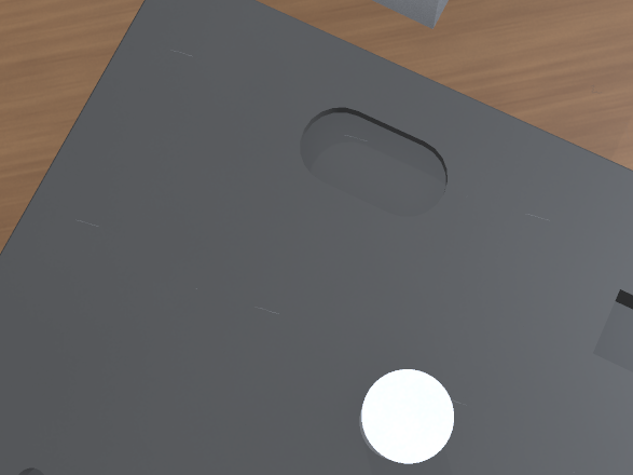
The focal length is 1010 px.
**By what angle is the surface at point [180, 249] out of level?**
0°.

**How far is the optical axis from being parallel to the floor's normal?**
12°.

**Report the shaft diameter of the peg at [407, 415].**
0.7 inches.

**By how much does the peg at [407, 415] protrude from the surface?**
1.8 inches.

